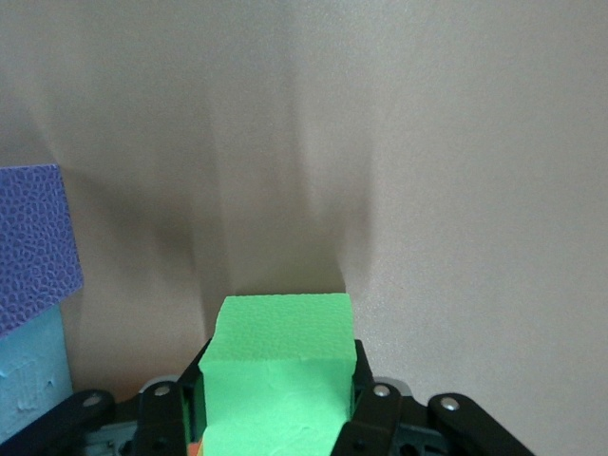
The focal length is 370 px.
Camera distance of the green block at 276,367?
124 millimeters, roughly.
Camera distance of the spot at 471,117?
166 millimeters, roughly.
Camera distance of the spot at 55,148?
167 millimeters, roughly.
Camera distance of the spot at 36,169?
155 millimeters, roughly.
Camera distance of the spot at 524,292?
183 millimeters, roughly.
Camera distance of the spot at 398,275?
182 millimeters, roughly.
